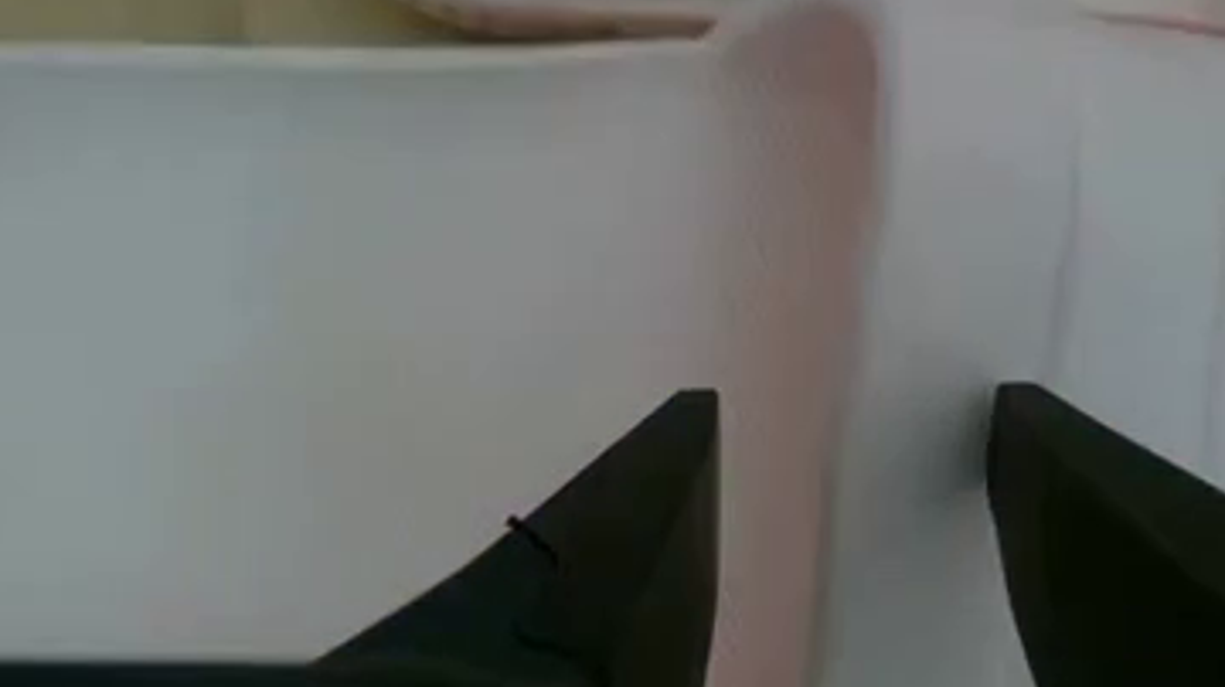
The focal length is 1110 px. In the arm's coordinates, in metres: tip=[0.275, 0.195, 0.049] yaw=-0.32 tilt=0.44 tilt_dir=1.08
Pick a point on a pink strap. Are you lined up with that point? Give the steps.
Pink strap: at (1019, 273)
Going straight down, the gripper lands at: (853, 431)
Offset right in the image ≈ 0.017 m
Offset up in the image ≈ 0.015 m
Image right, in the arm's axes = (cos(yaw), sin(yaw)) = (cos(-0.32), sin(-0.32)) = (0.949, -0.315)
Image up, in the arm's axes = (-sin(yaw), cos(yaw)) = (0.315, 0.949)
Move = offset right * image right + offset up * image up = 0.017 * (0.949, -0.315) + 0.015 * (0.315, 0.949) = (0.021, 0.009) m
New position = tip + move = (0.275, 0.195) + (0.021, 0.009) = (0.296, 0.204) m
Length of the move = sqrt(0.021^2 + 0.009^2) = 0.023 m
Lined up (within 0.02 m)? 0.023 >= 0.02, so no
